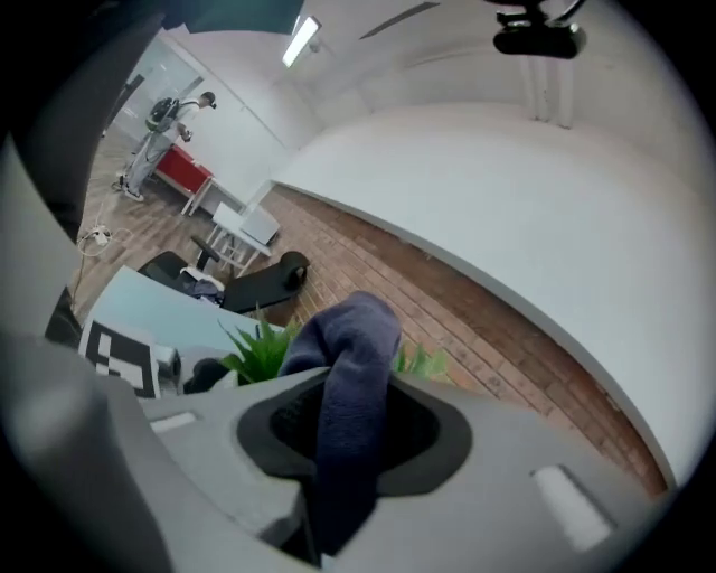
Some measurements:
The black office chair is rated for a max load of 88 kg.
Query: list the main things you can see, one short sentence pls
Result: There's a dark cloth, green spiky leaves, a black chair, a black-and-white marker, a white table, a red panel and a person wearing a backpack.
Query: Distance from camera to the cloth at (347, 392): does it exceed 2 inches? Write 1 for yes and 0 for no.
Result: 1
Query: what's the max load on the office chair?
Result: The office chair is rated for a max load of 88 kg.
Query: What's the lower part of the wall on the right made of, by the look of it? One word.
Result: Brick
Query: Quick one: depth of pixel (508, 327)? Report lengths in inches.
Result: approx. 17.6 inches
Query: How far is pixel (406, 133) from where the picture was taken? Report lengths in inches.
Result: approx. 39.3 inches
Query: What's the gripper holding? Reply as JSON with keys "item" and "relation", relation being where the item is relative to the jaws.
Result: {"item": "dark bluish-purple cloth", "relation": "between the gripper jaws"}
